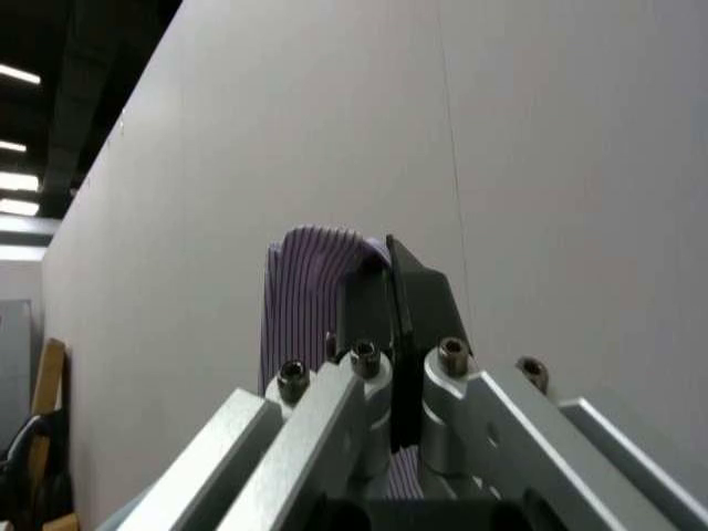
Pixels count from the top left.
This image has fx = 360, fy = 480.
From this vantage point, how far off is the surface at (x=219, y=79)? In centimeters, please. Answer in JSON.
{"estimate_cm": 112.9}
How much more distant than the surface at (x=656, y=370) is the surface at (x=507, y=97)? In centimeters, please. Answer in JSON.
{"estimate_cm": 13.7}
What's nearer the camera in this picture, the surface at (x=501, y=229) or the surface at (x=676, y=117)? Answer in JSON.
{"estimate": "surface at (x=676, y=117)"}
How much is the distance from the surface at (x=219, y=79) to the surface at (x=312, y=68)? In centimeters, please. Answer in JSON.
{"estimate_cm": 46.2}
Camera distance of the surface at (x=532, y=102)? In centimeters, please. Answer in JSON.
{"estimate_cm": 48.2}
